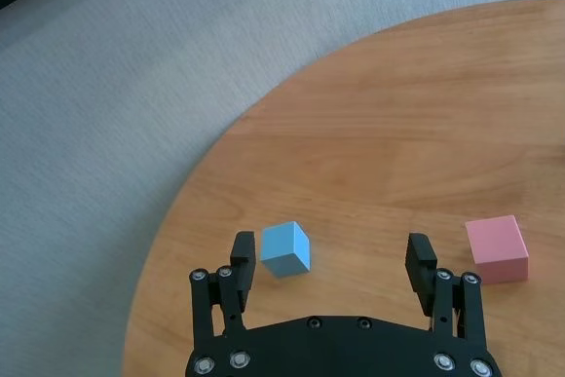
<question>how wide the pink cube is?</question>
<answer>3 cm</answer>
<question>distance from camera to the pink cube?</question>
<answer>23 cm</answer>
